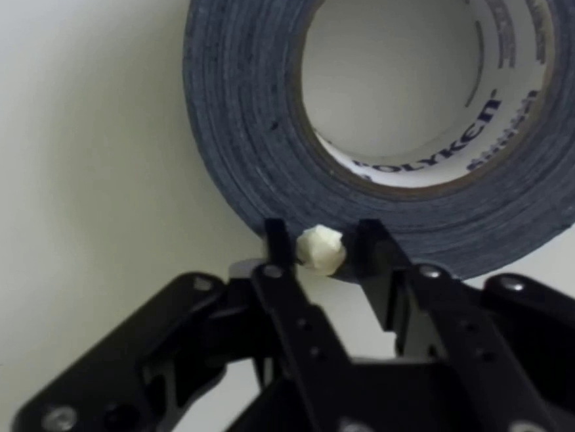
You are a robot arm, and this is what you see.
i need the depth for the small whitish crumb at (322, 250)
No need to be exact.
163 millimeters
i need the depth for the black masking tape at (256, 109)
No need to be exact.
162 millimeters
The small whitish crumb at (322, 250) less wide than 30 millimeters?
yes
